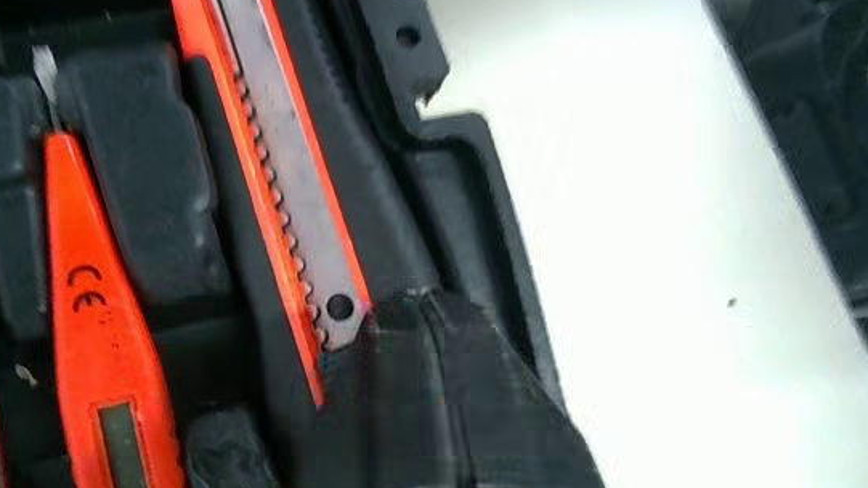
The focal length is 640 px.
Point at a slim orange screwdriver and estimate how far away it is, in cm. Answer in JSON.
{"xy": [113, 392], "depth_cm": 10.5}
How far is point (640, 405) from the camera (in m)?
0.144
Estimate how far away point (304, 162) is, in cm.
12.1
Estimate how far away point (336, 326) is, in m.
0.116
